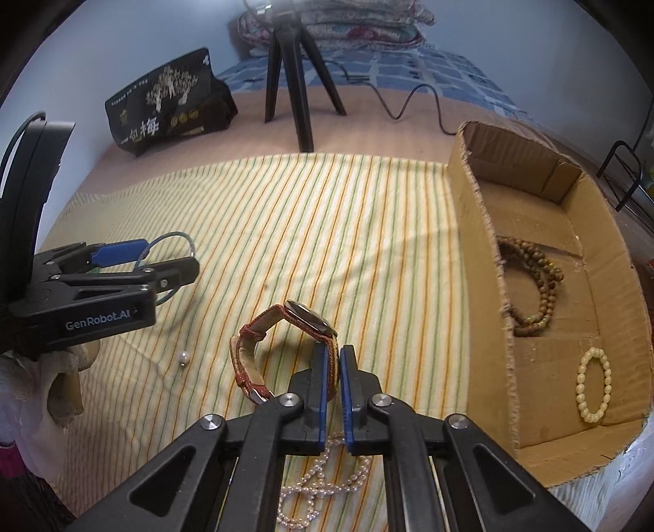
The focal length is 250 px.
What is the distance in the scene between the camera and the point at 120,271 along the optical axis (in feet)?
0.63

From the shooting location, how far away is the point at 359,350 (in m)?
0.15

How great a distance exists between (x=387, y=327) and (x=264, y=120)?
0.34 meters

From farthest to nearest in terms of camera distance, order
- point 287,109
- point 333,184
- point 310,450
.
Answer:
1. point 287,109
2. point 333,184
3. point 310,450

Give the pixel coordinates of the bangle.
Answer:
(179,235)

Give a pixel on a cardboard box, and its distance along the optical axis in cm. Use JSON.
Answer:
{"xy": [482, 286], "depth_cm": 11.9}

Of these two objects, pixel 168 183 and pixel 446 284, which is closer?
pixel 446 284

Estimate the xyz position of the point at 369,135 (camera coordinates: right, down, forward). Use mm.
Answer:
(49, -180, 263)

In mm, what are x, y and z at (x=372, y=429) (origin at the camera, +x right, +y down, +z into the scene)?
(13, 45, 68)

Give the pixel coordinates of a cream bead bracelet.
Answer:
(592, 385)

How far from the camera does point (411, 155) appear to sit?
237 millimetres

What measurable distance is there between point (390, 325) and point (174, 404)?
15.5cm

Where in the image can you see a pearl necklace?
(322, 482)

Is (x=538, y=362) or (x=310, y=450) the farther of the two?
(x=538, y=362)

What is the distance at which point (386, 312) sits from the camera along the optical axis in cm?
15.6

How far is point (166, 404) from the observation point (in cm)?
13.5

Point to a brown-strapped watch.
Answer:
[282, 323]

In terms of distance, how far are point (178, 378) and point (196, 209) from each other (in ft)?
0.52

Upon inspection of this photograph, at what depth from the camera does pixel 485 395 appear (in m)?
0.10

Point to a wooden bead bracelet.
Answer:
[531, 286]

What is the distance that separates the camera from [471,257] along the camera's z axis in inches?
5.64

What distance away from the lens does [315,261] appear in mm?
177

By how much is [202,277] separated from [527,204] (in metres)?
0.31
